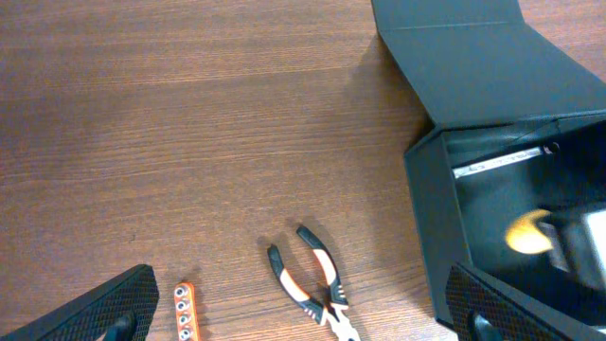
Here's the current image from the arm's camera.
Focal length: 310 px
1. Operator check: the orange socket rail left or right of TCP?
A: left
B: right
A
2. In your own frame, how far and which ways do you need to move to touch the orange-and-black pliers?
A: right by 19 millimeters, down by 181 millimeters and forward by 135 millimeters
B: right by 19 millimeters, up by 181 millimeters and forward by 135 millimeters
A
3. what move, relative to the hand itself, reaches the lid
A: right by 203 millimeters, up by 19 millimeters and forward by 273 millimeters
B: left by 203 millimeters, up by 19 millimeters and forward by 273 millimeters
A
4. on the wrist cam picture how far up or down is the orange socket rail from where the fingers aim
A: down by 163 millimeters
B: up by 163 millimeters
A
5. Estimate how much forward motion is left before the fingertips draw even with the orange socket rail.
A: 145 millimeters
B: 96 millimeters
A
